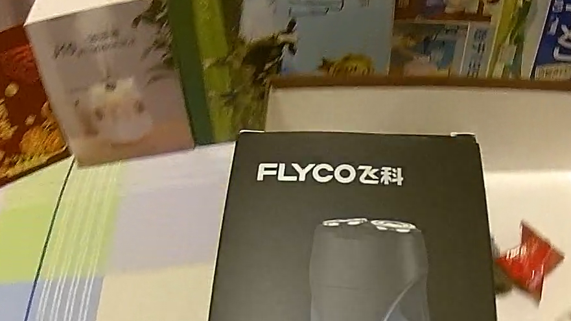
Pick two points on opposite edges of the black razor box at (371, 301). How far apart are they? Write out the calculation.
Physical span ~ 7.4 cm
Opposite edges: (212, 299), (494, 304)
Span in pixels = sqrt((494 - 212)**2 + (304 - 299)**2) = 282 px
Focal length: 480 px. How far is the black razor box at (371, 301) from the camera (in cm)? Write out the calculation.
Distance = focal length * physical span / span in pixels = 480 * 7.4 / 282 = 12.6 cm
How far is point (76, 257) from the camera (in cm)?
39.3
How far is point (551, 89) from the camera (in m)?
0.41
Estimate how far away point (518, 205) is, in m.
0.46
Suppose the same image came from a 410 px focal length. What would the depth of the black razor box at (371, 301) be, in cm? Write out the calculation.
Distance = focal length * physical span / span in pixels = 410 * 7.4 / 282 = 10.8 cm
